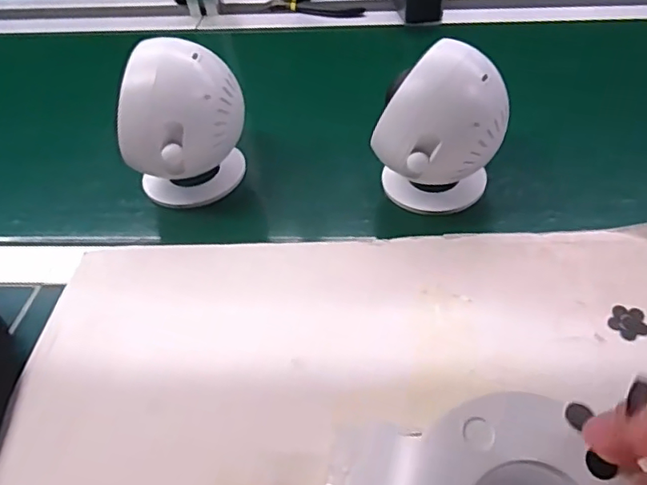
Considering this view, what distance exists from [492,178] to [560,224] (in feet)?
0.265

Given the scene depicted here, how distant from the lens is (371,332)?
396mm

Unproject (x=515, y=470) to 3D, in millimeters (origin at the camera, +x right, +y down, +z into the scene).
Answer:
(67, 79, 198)

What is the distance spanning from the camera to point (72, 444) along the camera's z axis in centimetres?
36.3

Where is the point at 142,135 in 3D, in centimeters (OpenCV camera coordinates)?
(-13.9, -8.4, 45.1)

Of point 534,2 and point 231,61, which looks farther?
point 231,61

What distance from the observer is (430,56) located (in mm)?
406

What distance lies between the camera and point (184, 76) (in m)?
0.446

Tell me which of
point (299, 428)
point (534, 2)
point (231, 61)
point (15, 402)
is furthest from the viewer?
point (231, 61)

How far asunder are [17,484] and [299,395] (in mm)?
165

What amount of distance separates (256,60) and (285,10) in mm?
138

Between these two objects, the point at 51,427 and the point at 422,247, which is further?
the point at 422,247

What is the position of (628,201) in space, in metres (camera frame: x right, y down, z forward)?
(0.264, -0.036, 0.464)

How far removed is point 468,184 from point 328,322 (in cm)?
19.0

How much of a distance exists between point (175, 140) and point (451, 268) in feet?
0.775

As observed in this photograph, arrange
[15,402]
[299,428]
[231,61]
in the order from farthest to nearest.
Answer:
[231,61] > [15,402] > [299,428]

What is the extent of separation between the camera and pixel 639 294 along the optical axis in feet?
1.287

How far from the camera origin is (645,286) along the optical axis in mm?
395

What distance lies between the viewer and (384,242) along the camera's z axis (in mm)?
450

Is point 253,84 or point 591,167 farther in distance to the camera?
point 253,84

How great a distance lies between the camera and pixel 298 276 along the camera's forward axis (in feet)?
1.434

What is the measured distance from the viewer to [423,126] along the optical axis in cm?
40.8

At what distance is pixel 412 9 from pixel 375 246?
41.7cm
